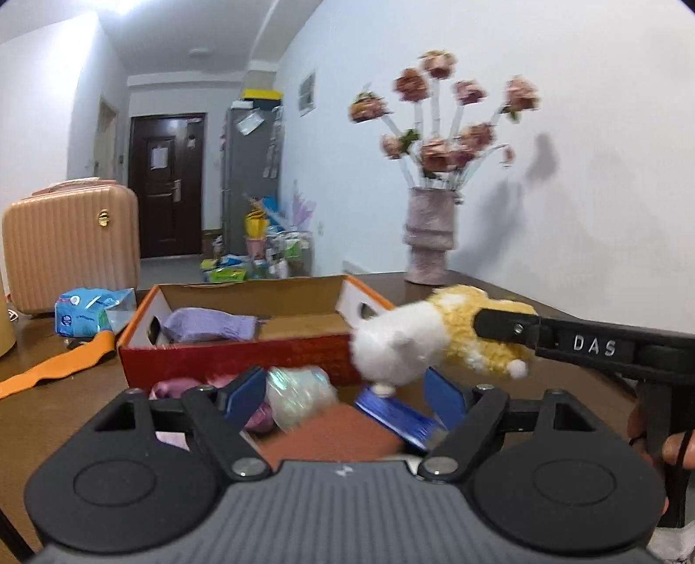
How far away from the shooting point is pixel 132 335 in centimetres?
30.2

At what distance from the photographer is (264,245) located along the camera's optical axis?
268.2cm

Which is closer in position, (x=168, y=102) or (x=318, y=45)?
(x=318, y=45)

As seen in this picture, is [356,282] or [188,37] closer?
[356,282]

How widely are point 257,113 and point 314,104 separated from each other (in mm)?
1010

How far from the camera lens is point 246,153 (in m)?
2.886

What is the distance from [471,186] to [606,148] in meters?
0.461

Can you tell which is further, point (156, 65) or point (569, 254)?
point (156, 65)

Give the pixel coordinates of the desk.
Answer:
(61,407)

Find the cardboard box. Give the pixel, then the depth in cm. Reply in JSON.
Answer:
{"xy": [242, 348], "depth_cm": 30.8}

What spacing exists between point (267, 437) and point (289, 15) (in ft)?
10.196

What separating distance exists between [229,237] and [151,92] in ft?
9.415

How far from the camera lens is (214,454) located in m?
0.061

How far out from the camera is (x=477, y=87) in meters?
0.541

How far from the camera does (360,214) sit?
162.4cm

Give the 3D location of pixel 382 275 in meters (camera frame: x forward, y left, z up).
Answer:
(0.892, -0.096, 0.018)

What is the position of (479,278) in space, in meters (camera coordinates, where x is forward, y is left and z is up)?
(0.931, -0.397, 0.011)

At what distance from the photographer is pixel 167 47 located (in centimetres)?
262.3

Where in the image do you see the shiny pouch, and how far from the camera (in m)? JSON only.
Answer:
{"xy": [296, 395], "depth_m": 0.270}

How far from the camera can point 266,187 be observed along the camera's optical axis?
10.014 ft
